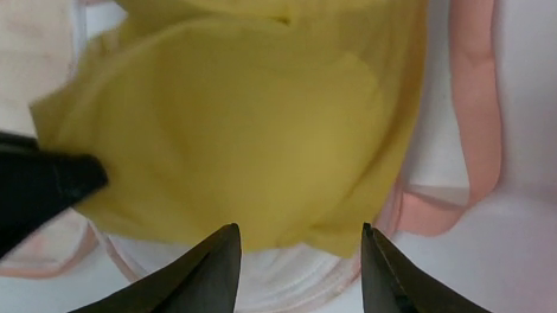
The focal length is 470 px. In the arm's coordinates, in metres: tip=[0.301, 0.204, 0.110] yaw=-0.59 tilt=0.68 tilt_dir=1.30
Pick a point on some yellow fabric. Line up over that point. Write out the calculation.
Yellow fabric: pixel (249, 100)
Spot straight below the gripper: (338, 191)
Offset right in the image ≈ -0.029 m
Offset up in the image ≈ 0.041 m
Image right, in the arm's axes = (cos(yaw), sin(yaw)) = (cos(-0.59), sin(-0.59)) = (0.831, -0.556)
Image up, in the arm's axes = (-sin(yaw), cos(yaw)) = (0.556, 0.831)
Move = offset right × image right + offset up × image up = -0.029 × (0.831, -0.556) + 0.041 × (0.556, 0.831) = (-0.001, 0.050) m
New position = tip + move = (0.301, 0.204) + (-0.001, 0.050) = (0.300, 0.254) m
Distance to move = √((-0.001)² + 0.050²) = 0.050 m
Lined up before moving (within 0.02 m)? 0.050 ≥ 0.02, so no
